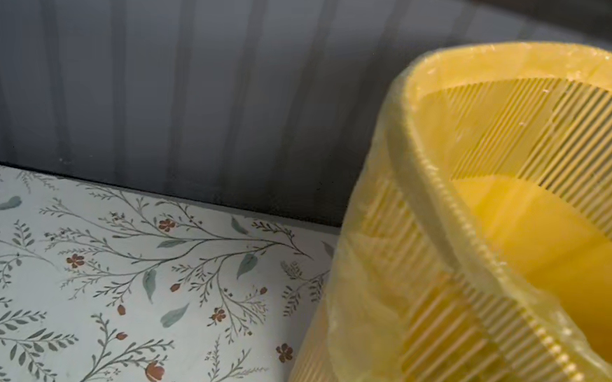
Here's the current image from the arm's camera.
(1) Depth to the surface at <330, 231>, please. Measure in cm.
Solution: ~55.6 cm
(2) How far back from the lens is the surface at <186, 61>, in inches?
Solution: ~16.7 in
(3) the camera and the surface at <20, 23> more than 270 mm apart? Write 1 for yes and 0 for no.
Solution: 1
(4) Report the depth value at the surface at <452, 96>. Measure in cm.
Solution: ~26.7 cm
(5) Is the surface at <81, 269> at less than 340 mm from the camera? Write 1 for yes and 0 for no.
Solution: 0
